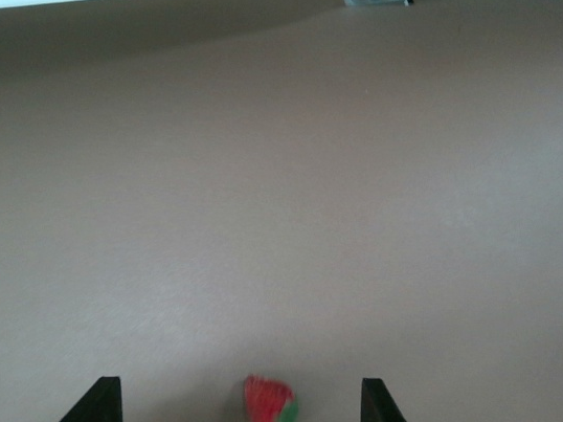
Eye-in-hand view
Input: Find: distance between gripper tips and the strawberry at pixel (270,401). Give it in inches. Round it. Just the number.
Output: 3
